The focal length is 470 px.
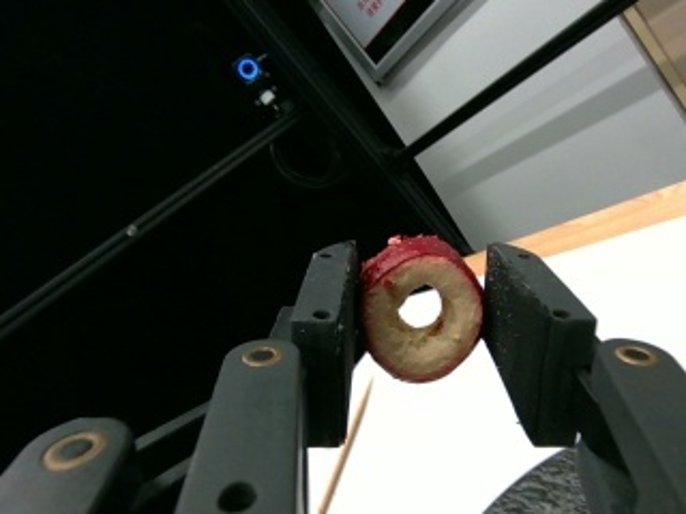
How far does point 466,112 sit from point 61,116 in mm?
1004

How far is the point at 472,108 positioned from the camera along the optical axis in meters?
1.179

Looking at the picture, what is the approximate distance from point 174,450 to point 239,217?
132.5 cm

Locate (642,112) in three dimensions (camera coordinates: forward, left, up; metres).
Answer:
(1.202, -0.820, 0.398)

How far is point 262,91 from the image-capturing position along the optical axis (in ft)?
4.851

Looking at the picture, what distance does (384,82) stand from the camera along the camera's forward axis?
1.601m

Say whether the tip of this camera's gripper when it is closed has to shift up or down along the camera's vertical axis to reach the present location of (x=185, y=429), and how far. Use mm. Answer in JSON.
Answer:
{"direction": "down", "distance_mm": 18}

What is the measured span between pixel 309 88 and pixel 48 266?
82.7cm

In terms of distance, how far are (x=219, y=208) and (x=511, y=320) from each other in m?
1.305

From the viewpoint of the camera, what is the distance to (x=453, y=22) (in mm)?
1350

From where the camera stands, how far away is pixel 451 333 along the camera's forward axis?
102mm

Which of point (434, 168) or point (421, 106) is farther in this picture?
point (434, 168)

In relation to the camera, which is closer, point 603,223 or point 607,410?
point 607,410

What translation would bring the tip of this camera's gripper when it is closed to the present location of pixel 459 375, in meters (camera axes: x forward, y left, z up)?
(0.265, -0.077, -0.091)

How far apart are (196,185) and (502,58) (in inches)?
37.04

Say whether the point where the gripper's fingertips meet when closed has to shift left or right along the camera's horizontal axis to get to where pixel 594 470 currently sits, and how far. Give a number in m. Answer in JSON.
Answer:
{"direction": "right", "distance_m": 0.018}

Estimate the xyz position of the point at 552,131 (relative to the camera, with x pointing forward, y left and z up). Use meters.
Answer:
(1.377, -0.643, 0.386)

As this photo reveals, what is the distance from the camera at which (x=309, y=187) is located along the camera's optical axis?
1.484 m

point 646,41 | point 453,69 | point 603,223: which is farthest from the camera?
point 453,69

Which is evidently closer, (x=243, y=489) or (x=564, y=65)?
(x=243, y=489)

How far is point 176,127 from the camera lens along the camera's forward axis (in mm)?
1317

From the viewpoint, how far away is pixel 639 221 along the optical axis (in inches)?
14.94

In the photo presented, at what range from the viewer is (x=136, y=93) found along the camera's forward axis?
1.280 metres

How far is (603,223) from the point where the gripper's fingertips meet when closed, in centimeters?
39.4

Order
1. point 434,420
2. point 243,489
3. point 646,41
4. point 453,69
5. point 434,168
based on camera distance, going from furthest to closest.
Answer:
1. point 434,168
2. point 453,69
3. point 646,41
4. point 434,420
5. point 243,489

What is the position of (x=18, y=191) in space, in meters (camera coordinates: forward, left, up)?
(1.121, 0.733, 0.149)

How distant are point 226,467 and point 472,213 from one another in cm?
174.7
